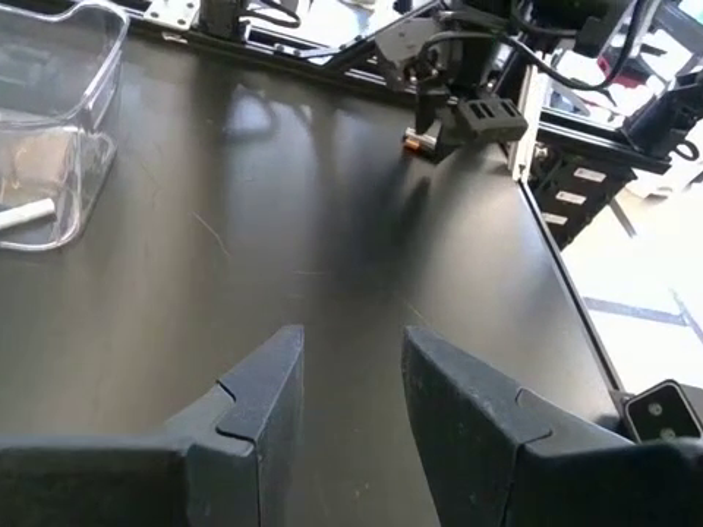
[request] What distance separates point column 385, row 243 from the camera? In meters, please.
[reply] 0.418
[request] Distance, point column 503, row 475 to point column 385, row 243? In meters, please.
[reply] 0.359
[request] please estimate depth for point column 312, row 356
In meters, please.
[reply] 0.316
[request] If I drew a straight line from point column 292, row 359 to point column 273, row 211, how long would it be? In meters, please.
[reply] 0.327
[request] Give the depth of point column 503, row 475 relative to the camera. In meters, please.
[reply] 0.062
[request] What is the depth value of point column 311, row 371? In meters, please.
[reply] 0.308
[request] Point column 473, row 245 vs point column 292, row 359: is the first one nearer the camera? Reply YES or NO.
[reply] NO.
[request] How far from point column 311, row 371 is point column 473, row 245? In meters, please.
[reply] 0.222
